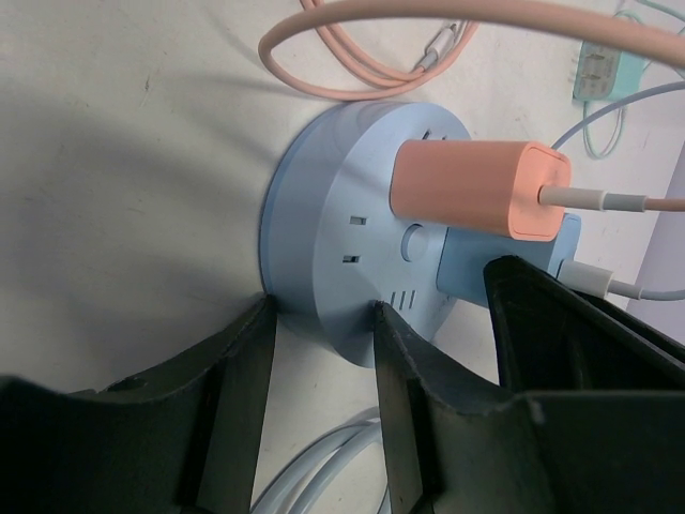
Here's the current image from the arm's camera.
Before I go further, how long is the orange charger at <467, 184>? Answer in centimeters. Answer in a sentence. The length of the orange charger at <467, 184> is about 4 cm.
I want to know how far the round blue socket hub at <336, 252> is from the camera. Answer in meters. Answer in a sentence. The distance from the camera to the round blue socket hub at <336, 252> is 0.13 m.
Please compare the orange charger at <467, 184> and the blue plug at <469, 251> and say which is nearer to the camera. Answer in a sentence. Of the orange charger at <467, 184> and the blue plug at <469, 251>, the camera is closer to the orange charger.
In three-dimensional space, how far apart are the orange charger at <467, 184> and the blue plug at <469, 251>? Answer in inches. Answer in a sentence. The Euclidean distance from the orange charger at <467, 184> to the blue plug at <469, 251> measures 2 in.
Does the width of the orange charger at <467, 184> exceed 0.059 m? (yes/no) No
